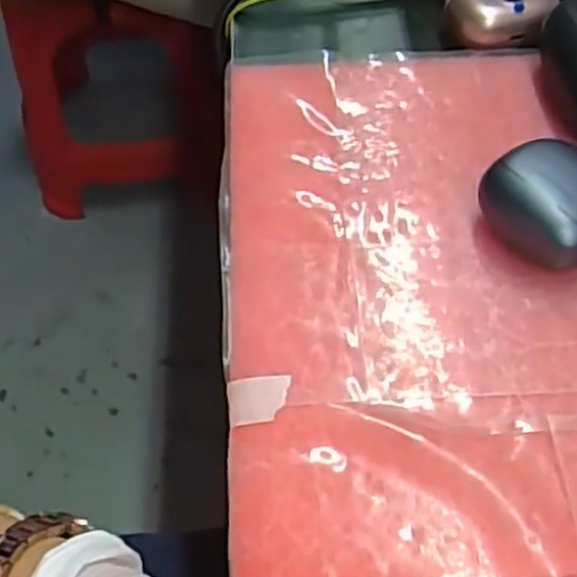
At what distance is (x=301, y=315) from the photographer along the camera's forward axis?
314mm

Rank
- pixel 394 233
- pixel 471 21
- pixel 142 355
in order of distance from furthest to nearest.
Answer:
pixel 142 355, pixel 471 21, pixel 394 233

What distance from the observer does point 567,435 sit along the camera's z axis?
0.911ft

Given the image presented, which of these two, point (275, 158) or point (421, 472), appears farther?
point (275, 158)

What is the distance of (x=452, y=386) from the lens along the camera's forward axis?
0.292 m

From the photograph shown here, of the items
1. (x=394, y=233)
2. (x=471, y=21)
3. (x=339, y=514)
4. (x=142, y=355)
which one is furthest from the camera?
(x=142, y=355)

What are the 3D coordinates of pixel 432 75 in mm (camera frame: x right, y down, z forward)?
(73, -108, 398)

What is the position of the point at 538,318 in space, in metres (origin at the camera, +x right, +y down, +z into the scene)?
(0.101, 0.012, 0.308)

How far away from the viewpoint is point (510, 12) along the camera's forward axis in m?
0.399

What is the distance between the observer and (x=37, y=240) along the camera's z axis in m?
1.318

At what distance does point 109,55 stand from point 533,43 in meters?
1.139

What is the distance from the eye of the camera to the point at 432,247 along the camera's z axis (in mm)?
332

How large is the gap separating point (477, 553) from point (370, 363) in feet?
0.267

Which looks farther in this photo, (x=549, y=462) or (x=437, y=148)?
(x=437, y=148)

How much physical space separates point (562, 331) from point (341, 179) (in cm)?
12.0

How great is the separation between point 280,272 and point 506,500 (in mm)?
131

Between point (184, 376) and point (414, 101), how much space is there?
0.809 metres

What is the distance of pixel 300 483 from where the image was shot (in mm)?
273

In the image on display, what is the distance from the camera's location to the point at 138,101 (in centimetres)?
147.4

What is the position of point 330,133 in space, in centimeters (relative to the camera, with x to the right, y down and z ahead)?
(2.0, -7.4, 37.4)

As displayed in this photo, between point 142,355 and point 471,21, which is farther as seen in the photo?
point 142,355

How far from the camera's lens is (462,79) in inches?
15.54

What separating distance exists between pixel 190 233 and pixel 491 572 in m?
1.006
